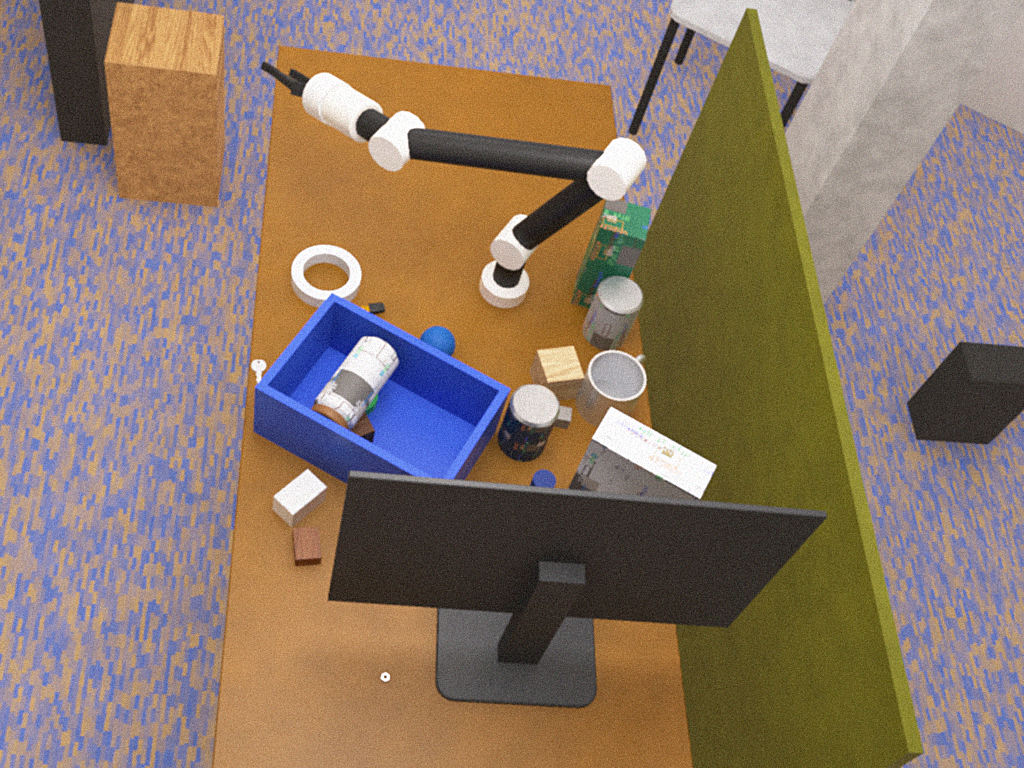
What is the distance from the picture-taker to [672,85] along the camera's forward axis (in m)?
3.770

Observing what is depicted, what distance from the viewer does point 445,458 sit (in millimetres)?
1799

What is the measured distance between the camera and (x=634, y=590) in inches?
59.25

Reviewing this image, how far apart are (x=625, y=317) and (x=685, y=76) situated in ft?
6.990

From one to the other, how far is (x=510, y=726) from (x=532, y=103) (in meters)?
1.171

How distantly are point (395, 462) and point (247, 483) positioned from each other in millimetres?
231

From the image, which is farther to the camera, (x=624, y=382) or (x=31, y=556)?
(x=31, y=556)

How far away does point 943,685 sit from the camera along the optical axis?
2.815 metres

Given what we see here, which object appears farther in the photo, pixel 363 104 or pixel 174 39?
pixel 174 39

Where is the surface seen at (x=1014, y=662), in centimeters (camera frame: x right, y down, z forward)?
(119.5, 66.3, 288.5)

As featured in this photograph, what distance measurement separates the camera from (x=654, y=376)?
2.580 meters

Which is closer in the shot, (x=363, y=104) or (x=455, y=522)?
(x=455, y=522)

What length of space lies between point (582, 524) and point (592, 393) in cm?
50.5

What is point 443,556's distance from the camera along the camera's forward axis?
1418 mm

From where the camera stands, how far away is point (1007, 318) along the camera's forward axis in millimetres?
3502

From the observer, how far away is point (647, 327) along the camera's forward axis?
8.714 feet

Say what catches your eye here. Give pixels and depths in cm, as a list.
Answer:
- mug (613, 382): 193.1 cm
- block (306, 546): 165.9 cm

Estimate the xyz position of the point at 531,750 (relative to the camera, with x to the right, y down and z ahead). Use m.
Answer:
(0.026, 0.480, 1.588)
